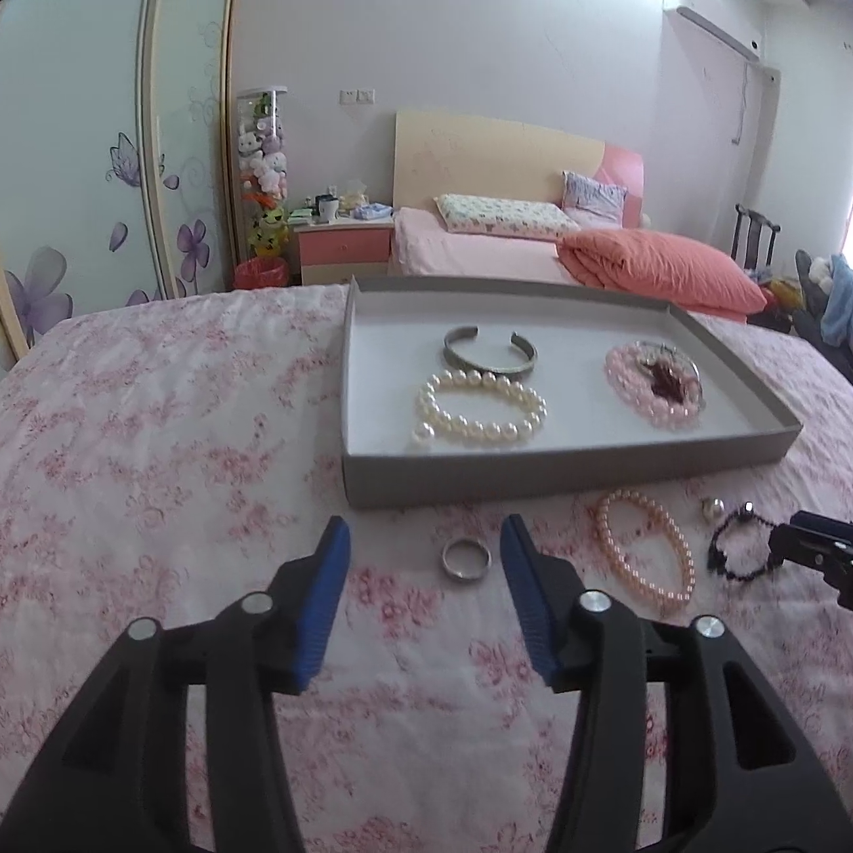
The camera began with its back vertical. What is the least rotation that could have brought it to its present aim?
42 deg.
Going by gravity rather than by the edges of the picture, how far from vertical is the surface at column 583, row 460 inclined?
2 deg.
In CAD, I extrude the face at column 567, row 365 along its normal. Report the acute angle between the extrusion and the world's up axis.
1 deg.
